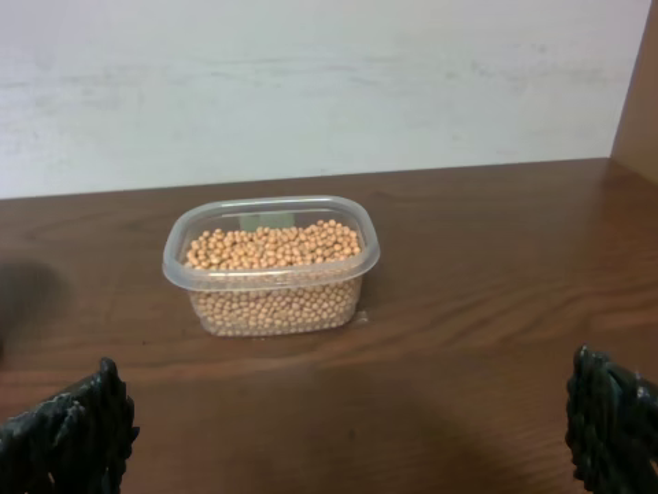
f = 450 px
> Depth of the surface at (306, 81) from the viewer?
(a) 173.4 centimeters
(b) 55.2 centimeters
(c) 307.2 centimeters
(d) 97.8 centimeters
(b)
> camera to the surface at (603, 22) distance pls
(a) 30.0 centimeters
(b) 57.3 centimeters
(b)
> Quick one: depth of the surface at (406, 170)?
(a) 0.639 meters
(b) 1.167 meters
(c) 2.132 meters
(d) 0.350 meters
(a)
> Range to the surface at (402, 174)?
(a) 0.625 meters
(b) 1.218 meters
(a)
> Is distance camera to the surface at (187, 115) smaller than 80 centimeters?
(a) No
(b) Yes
(b)
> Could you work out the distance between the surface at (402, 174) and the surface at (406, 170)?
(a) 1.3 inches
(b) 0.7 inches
(b)
